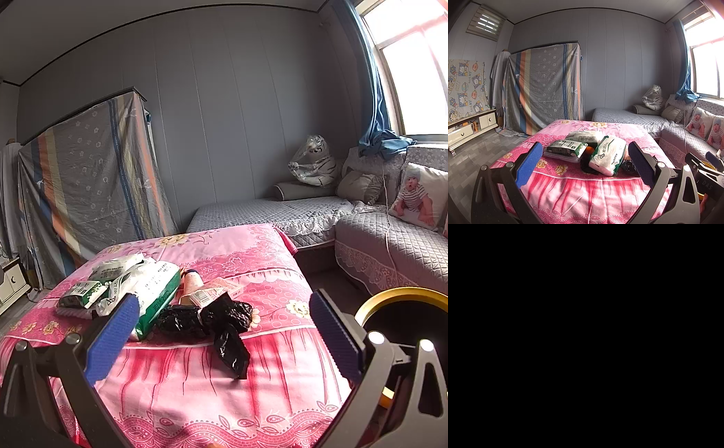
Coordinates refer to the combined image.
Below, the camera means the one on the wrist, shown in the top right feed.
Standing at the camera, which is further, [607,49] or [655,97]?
[607,49]

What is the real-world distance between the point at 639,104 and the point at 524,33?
133.22 inches

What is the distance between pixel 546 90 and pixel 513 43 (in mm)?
2073

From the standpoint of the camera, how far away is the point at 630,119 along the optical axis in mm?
1405

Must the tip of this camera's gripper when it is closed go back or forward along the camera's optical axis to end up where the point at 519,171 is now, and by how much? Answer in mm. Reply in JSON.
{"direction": "back", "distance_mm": 71}

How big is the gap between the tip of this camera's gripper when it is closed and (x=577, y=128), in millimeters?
577

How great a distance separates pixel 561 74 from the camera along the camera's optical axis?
1563 mm

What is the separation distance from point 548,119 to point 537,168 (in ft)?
4.85

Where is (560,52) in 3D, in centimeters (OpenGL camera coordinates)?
(-40.9, 96.6, -148.8)

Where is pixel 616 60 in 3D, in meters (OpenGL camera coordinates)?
(0.613, 1.069, -1.929)

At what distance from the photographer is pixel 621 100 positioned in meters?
2.10

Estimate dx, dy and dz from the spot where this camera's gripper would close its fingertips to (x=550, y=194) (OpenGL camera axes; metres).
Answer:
(-0.094, -0.183, -0.075)

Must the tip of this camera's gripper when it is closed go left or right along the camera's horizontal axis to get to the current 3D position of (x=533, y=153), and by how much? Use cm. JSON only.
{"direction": "left", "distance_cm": 5.1}

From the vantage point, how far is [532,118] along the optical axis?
169.1 centimetres

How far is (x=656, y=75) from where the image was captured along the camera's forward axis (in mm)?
1894

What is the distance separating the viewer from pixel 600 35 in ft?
6.02

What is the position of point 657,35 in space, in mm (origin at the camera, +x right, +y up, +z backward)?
(1765, 1907, -1654)

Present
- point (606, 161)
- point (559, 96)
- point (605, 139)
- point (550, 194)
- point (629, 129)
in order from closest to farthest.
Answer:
point (550, 194) → point (606, 161) → point (605, 139) → point (629, 129) → point (559, 96)

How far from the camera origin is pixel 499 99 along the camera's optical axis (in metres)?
1.73

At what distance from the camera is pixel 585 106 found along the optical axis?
7.109 ft

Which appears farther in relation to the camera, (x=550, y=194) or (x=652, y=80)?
(x=652, y=80)

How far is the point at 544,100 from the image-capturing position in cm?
166.1

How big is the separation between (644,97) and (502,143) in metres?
2.68

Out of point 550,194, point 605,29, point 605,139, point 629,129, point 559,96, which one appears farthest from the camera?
point 605,29

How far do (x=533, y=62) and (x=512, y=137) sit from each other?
140.5cm

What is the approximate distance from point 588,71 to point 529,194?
2.11 metres

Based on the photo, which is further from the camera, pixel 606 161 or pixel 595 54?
pixel 595 54
